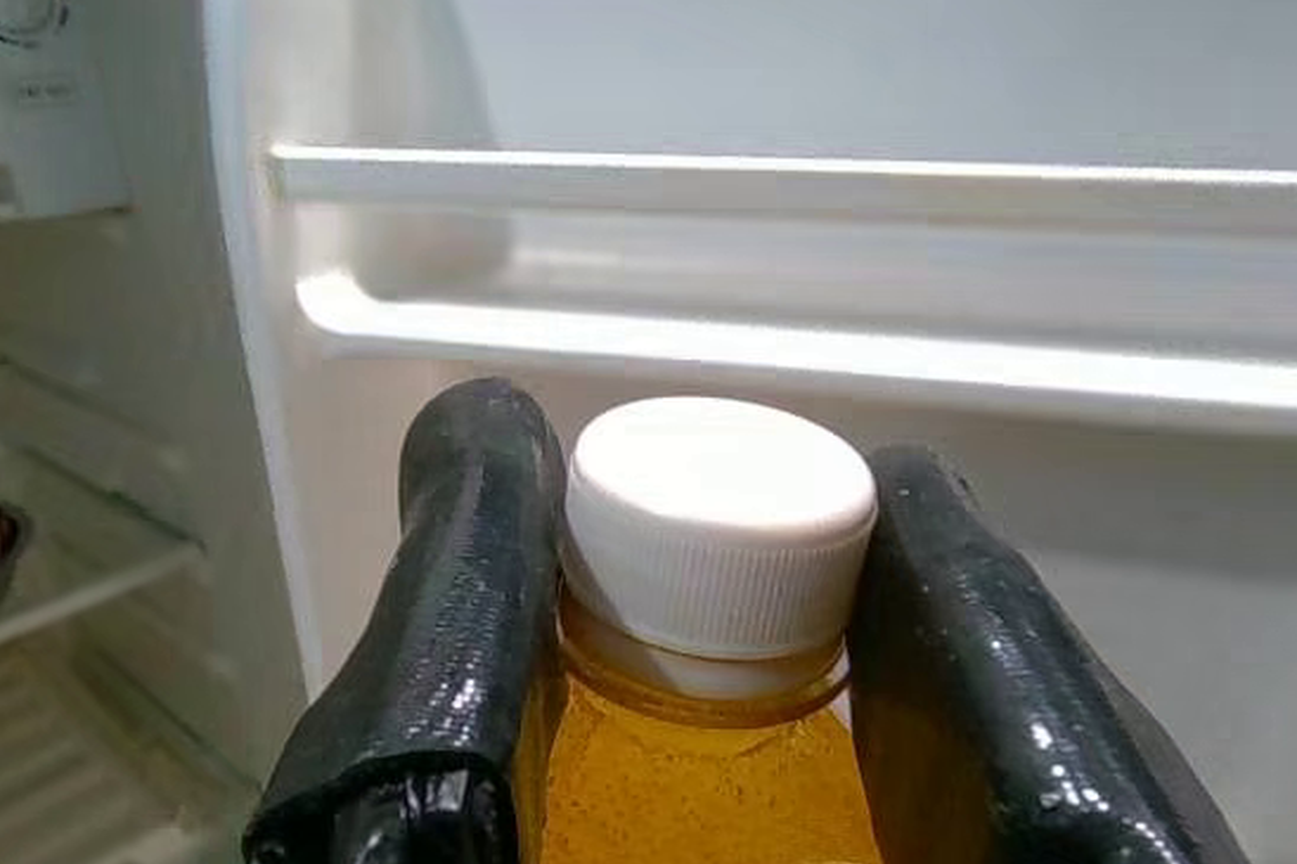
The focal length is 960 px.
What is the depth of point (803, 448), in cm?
8.9
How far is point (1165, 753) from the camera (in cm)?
6.0
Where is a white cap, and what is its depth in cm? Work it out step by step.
Position in the image: (723, 514)
Edge pixels: (567, 509), (866, 547)
Size in pixels = √((866 - 567)² + (547 - 509)²) = 301 px
Actual size ≈ 2.5 cm
Distance = focal length × actual size / size in pixels = 960 × 2.5 / 301 = 8.0 cm
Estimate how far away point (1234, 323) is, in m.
0.198
